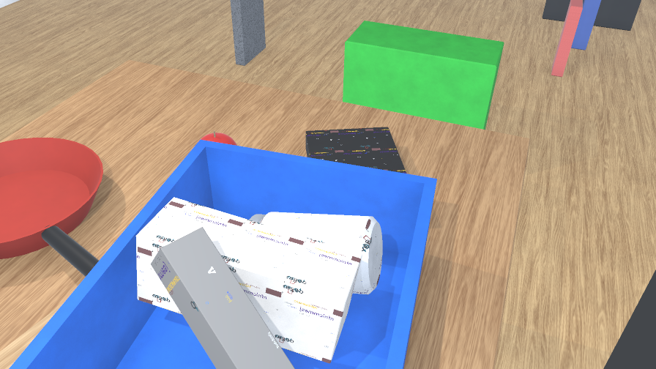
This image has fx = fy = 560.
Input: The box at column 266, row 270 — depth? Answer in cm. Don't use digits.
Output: forty-nine centimetres
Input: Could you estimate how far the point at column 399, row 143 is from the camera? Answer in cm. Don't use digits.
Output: ninety-three centimetres
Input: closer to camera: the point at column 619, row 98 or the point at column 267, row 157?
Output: the point at column 267, row 157
